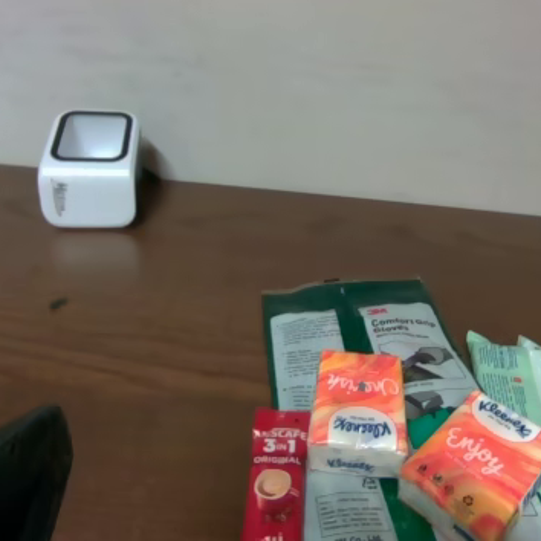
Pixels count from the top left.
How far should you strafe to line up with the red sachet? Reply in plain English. 0.018 m to the left.
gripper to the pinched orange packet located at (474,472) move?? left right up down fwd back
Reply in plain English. To get to the pinched orange packet located at (474,472): 0.078 m to the right, 0.119 m down and 0.103 m forward.
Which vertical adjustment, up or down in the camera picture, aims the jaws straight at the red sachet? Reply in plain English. Down, in the image.
